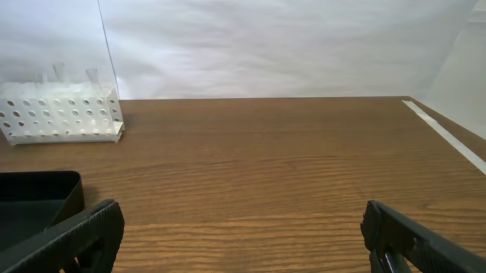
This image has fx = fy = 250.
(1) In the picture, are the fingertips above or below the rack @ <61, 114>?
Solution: below
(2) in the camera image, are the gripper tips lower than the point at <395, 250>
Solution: no
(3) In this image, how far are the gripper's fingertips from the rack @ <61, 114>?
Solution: 43.0cm
